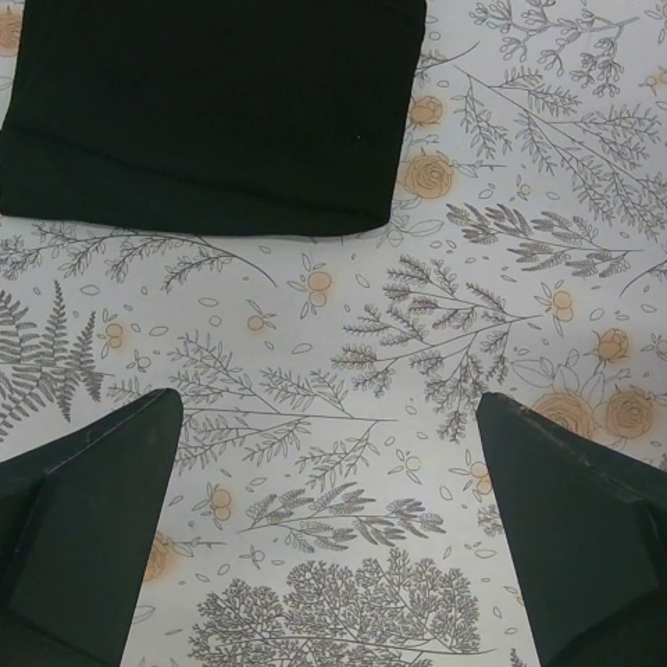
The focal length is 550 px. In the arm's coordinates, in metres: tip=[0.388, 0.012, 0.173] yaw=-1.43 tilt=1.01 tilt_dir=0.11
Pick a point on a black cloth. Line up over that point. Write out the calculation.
Black cloth: at (206, 111)
Where the gripper would land: (318, 407)
Offset right in the image ~ -0.063 m
Offset up in the image ~ 0.159 m
Image right, in the arm's axes = (cos(yaw), sin(yaw)) = (cos(-1.43), sin(-1.43)) = (0.140, -0.990)
Image up, in the arm's axes = (-sin(yaw), cos(yaw)) = (0.990, 0.140)
Move = offset right * image right + offset up * image up = -0.063 * (0.140, -0.990) + 0.159 * (0.990, 0.140) = (0.149, 0.085) m
Goal = tip + move = (0.388, 0.012) + (0.149, 0.085) = (0.537, 0.097) m
Distance to move = sqrt(0.149**2 + 0.085**2) = 0.172 m
Lined up before moving (within 0.02 m)? 0.172 >= 0.02, so no
